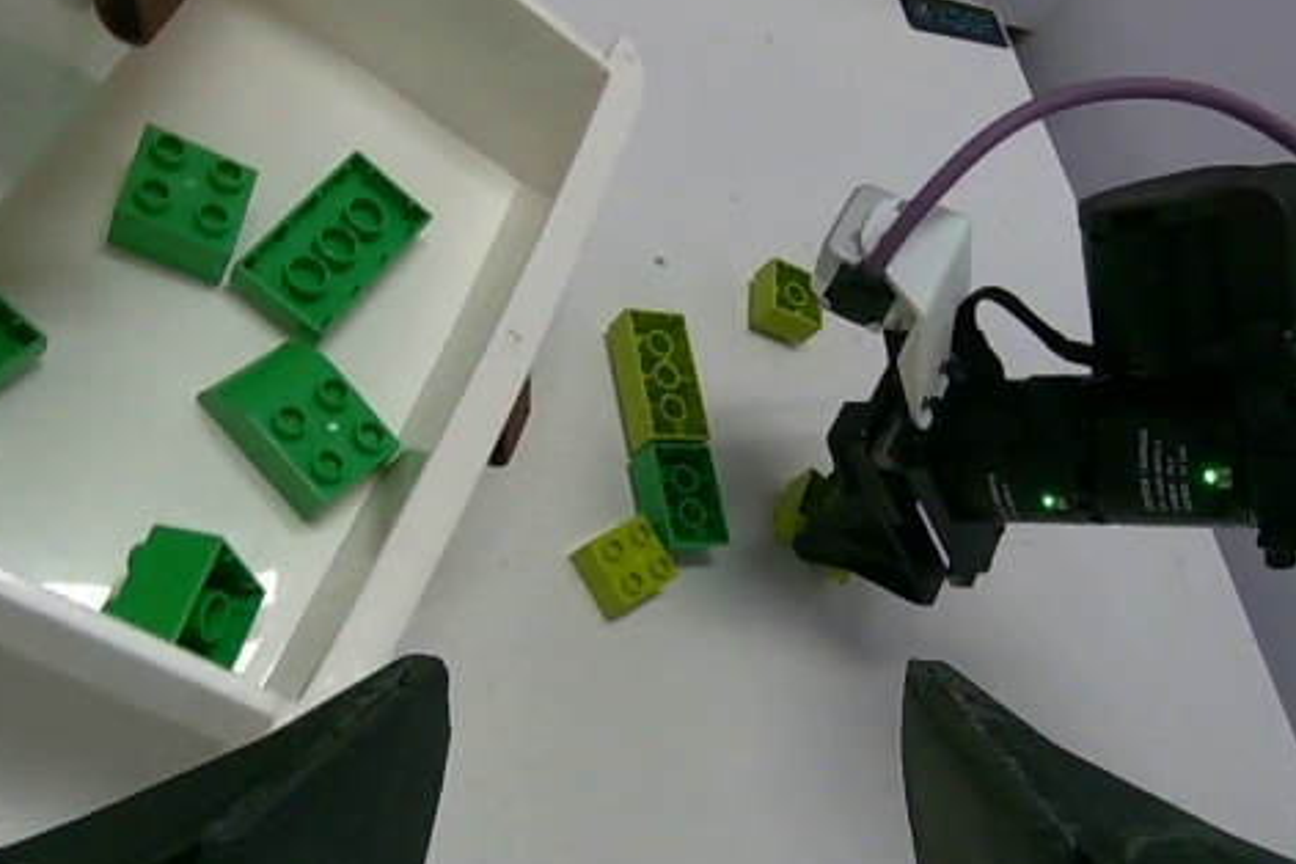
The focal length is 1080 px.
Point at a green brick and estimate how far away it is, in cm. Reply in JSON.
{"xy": [334, 246], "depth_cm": 34.2}
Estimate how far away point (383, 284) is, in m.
0.354
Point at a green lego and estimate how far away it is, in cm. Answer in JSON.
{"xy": [298, 419], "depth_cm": 30.5}
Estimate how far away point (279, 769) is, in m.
0.100
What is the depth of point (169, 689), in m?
0.235
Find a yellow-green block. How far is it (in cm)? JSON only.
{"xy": [628, 565], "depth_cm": 45.3}
